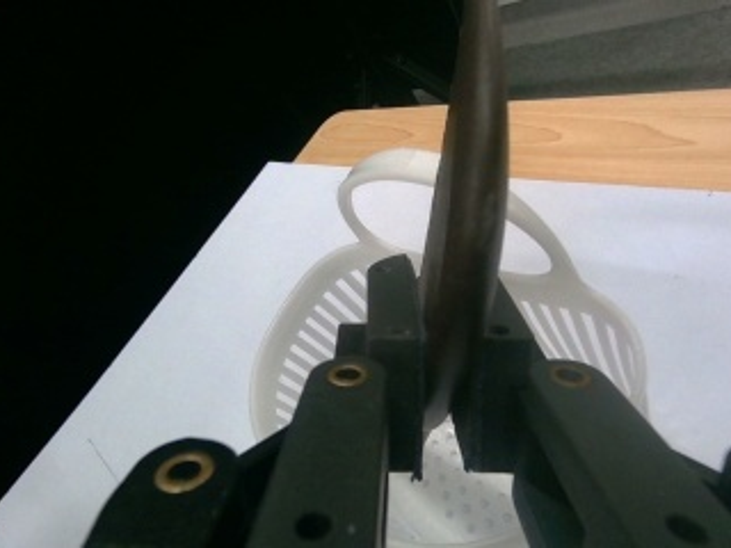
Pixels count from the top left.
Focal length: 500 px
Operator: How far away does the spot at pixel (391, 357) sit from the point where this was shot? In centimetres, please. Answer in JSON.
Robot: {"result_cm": 7.7}
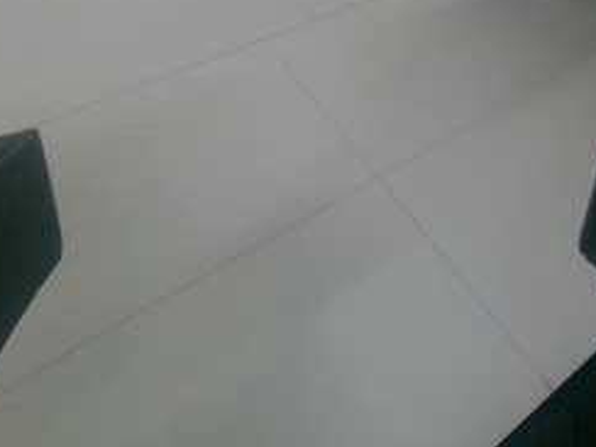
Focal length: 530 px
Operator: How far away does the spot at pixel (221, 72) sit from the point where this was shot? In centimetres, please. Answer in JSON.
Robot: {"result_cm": 24.7}
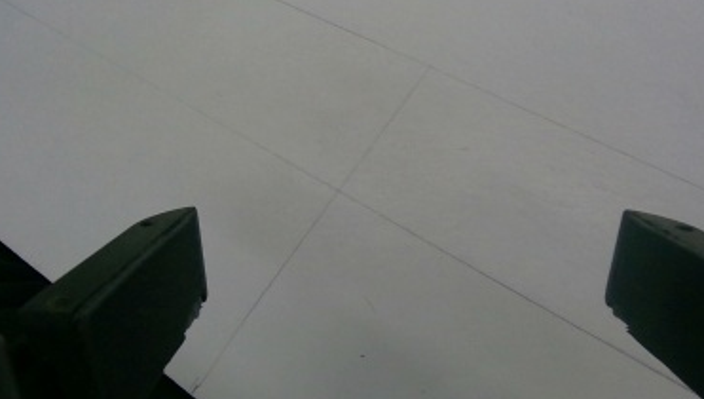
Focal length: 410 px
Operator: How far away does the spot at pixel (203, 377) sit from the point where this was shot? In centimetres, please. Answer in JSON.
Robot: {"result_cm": 17.4}
